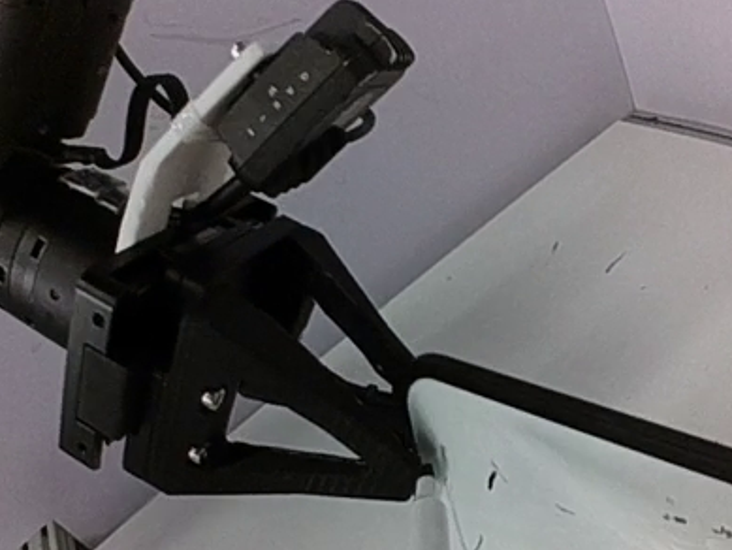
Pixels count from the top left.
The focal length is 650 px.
Looking through the camera, pixel column 518, row 59 is about 60.4 centimeters away.
From where the picture was taken, pixel column 616, row 323 is about 44.5 centimeters away.
From the viewpoint of this photo, pixel column 8, row 117 is 18.4 centimeters away.
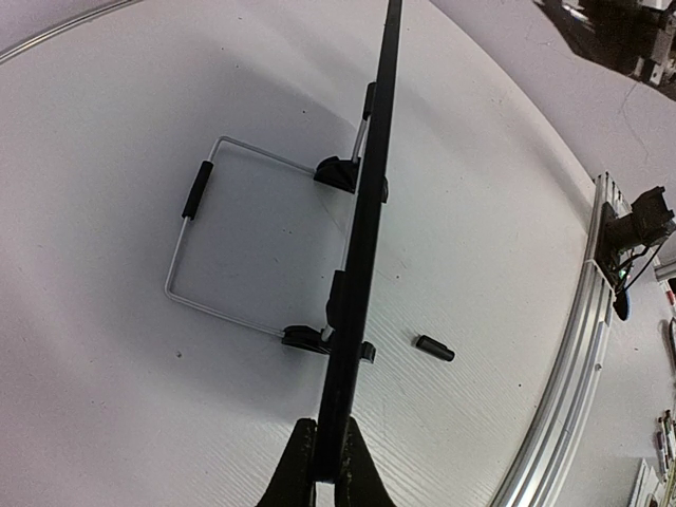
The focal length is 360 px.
Looking through the camera, pixel column 601, row 58 is about 19.7 centimeters away.
From where the picture was taken, pixel column 617, row 362 is about 44.5 centimeters away.
From the viewpoint of this photo, pixel column 318, row 61 is 41.4 centimeters away.
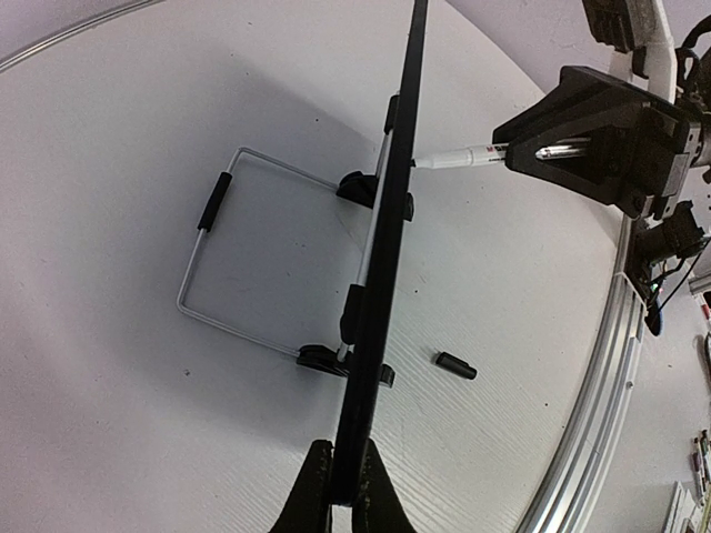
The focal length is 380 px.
Looking through the camera, pixel column 369, row 340 is about 7.1 centimeters away.
From where the picture was taken, pixel column 221, row 399 is about 24.5 centimeters away.
From the viewpoint of this photo, pixel column 216, row 375 is 25.0 centimeters away.
